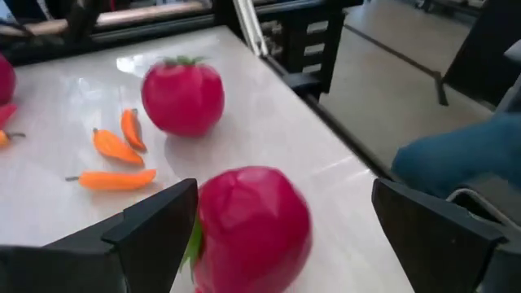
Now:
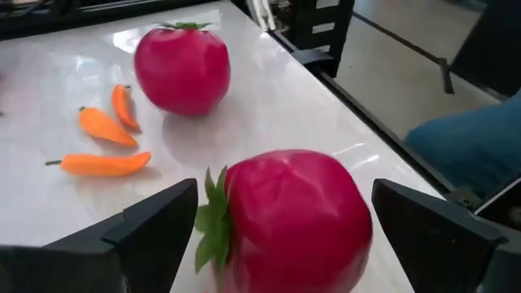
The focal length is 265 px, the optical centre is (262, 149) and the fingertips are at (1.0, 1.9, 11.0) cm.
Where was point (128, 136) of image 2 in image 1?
[135, 155]
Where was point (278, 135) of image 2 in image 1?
[268, 154]
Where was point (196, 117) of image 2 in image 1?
[195, 138]
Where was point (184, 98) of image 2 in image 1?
[184, 124]
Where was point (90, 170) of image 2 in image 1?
[103, 185]
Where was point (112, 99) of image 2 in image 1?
[121, 122]
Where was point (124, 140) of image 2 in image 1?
[132, 158]
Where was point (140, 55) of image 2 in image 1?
[146, 88]
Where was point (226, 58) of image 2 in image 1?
[221, 88]
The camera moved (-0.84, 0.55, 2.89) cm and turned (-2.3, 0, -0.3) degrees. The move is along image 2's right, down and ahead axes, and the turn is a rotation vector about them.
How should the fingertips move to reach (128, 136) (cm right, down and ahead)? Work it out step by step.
In image 1: (135, 155)
Lens distortion: small
Corrected for the turn = (135, 155) rotated by (2.3, 0, 0.3) degrees = (135, 144)
Shift in y = 144 - 136 = 8 px, too small to triangulate
Depth ≈ 19.3 cm
Right of the camera ≈ -9.9 cm
Down from the camera ≈ -1.0 cm
From the fingertips = (right, down, depth) - fingertips = (-9.9, -1.0, 19.3) - (1.0, 1.9, 11.0) = (-10.9, -2.9, 8.3) cm
Would closing now pinch that exact spot? no
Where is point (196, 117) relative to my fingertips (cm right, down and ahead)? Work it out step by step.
In image 1: (195, 138)
Lens distortion: small
Corrected for the turn = (195, 138) rotated by (2.3, 0, 0.3) degrees = (195, 127)
Shift in y = 127 - 117 = 10 px
Pixels from centre = 127 - 149 = -22 px
Depth = (focal length × move down - pixels from centre × move ahead) / shift = (265 × 0.55 - (-22) × 2.89) / 10 = (145.75 - (-63.58)) / 10 = 209.33 / 10 = 20.9 cm
Right of the camera = (x - centre x) × depth / focal length = (196 - 262) × 20.9 / 265 = -5.2 cm
Down from the camera = (y - centre y) × depth / focal length = (117 - 149) × 20.9 / 265 = -2.5 cm
From the fingertips = (right, down, depth) - fingertips = (-5.2, -2.5, 20.9) - (1.0, 1.9, 11.0) = (-6.2, -4.4, 9.9) cm
Would closing now pinch that exact spot? no
